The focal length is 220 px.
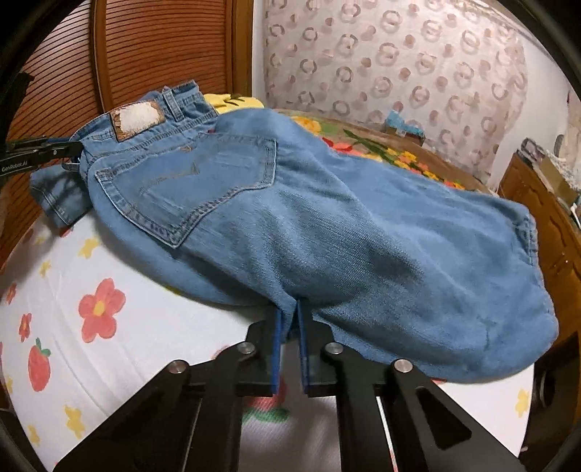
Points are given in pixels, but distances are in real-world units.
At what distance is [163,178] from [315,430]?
8.54 inches

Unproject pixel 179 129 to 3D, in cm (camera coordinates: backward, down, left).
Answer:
(-25.1, -16.8, 14.8)

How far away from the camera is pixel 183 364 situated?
6.7 centimetres

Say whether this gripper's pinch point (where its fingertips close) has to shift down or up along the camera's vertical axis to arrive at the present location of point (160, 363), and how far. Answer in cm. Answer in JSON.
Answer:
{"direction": "down", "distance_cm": 3.3}

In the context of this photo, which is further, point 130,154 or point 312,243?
point 130,154

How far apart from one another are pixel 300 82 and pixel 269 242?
2050 millimetres

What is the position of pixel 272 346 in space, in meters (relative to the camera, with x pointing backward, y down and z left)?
(-0.081, 0.036, 0.006)

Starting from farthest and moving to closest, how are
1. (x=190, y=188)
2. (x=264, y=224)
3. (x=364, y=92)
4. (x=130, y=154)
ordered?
(x=364, y=92) → (x=130, y=154) → (x=190, y=188) → (x=264, y=224)

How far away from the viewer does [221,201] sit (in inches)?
5.39

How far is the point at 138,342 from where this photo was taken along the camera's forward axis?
11.8cm

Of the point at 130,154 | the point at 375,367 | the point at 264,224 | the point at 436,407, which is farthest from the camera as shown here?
the point at 130,154

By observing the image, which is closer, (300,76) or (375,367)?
(375,367)

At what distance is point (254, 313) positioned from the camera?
0.446 feet

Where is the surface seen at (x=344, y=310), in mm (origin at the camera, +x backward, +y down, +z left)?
(-108, 30, -28)

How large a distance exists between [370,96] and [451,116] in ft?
2.202

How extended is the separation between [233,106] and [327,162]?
902 millimetres

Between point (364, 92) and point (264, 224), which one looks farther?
point (364, 92)

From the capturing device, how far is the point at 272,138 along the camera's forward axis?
7.62 inches

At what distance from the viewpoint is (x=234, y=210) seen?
4.98 inches

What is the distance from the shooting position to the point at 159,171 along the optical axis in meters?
0.180

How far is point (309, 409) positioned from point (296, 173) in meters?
0.154

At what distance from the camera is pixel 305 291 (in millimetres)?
111

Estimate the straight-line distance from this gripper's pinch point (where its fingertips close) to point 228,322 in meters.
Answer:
0.039

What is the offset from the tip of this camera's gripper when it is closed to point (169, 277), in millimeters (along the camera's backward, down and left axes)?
(-8, -19, 82)

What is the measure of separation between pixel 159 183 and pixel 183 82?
920 mm

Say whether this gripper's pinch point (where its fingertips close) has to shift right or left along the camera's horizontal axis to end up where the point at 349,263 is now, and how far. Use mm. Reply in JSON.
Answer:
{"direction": "right", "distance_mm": 28}

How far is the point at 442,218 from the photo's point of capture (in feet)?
0.481
